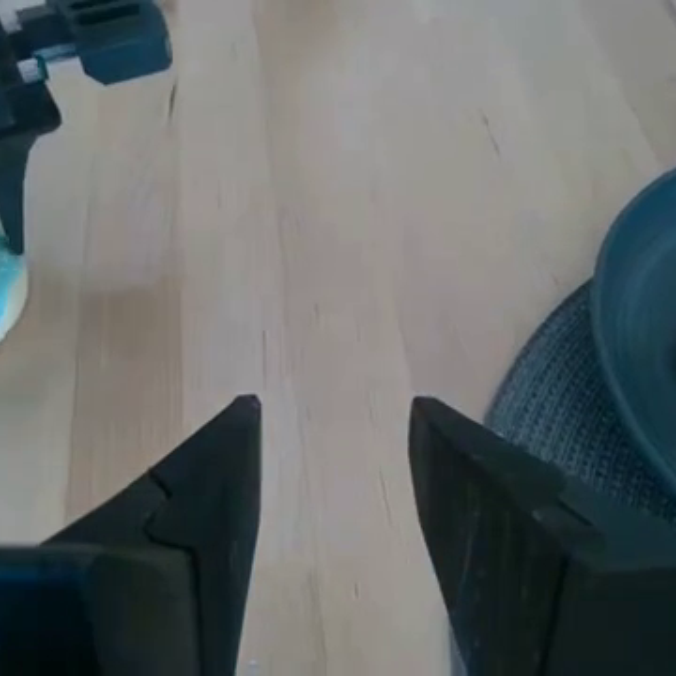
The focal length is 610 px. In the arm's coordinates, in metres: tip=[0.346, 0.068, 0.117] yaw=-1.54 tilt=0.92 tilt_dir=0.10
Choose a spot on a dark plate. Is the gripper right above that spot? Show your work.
Dark plate: pixel (654, 376)
Spot straight below the gripper: (337, 579)
Error right in the image: about 0.126 m
Error up in the image: about 0.068 m
Image right, in the arm's axes = (cos(yaw), sin(yaw)) = (cos(-1.54), sin(-1.54)) = (0.031, -1.000)
Image up, in the arm's axes = (-sin(yaw), cos(yaw)) = (1.000, 0.031)
Move = error right * image right + error up * image up = 0.126 * (0.031, -1.000) + 0.068 * (1.000, 0.031) = (0.072, -0.124) m
Target = tip + move = (0.346, 0.068) + (0.072, -0.124) = (0.418, -0.056) m
Length of the move = sqrt(0.072^2 + (-0.124)^2) = 0.143 m
Lined up (within 0.02 m)? 0.143 >= 0.02, so no
